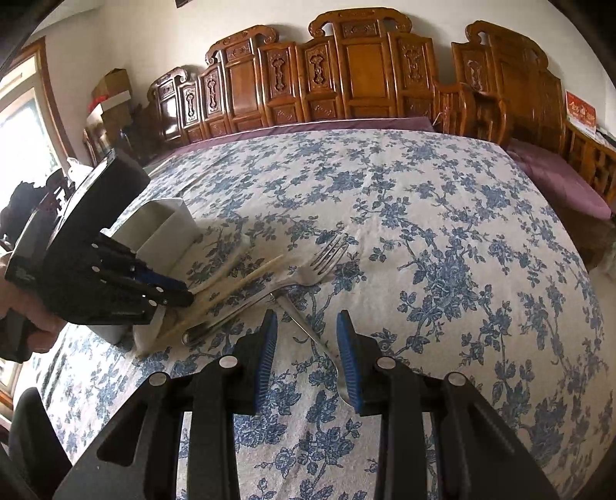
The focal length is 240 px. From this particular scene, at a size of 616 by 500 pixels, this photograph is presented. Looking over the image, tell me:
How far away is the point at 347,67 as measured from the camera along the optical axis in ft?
2.874

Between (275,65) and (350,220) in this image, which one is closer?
(350,220)

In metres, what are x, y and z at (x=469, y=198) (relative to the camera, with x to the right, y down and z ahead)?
(0.225, -0.085, 0.263)

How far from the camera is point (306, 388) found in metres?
0.149

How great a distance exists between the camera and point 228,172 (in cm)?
45.7

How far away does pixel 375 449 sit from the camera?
4.32 inches

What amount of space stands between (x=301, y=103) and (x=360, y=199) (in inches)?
42.37

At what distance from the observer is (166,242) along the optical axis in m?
0.253

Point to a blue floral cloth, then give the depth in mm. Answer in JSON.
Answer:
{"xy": [442, 239], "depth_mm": 222}

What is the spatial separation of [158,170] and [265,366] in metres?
0.822

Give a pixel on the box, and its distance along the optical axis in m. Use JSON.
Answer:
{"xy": [166, 230], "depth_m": 0.250}

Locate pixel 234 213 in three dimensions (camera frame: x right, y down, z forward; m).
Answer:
(-0.104, -0.068, 0.329)

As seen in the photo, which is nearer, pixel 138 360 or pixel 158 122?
pixel 138 360

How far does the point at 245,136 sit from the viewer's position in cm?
110.6

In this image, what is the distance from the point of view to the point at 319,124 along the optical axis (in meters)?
0.996

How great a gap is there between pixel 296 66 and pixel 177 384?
1384 millimetres

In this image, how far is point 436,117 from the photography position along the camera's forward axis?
829 millimetres

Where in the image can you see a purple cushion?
[558, 180]

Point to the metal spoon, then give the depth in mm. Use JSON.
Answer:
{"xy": [308, 330], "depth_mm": 182}

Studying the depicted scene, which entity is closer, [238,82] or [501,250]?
[501,250]

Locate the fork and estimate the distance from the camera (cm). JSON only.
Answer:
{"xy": [308, 273], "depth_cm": 22.4}

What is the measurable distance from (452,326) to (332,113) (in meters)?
1.198
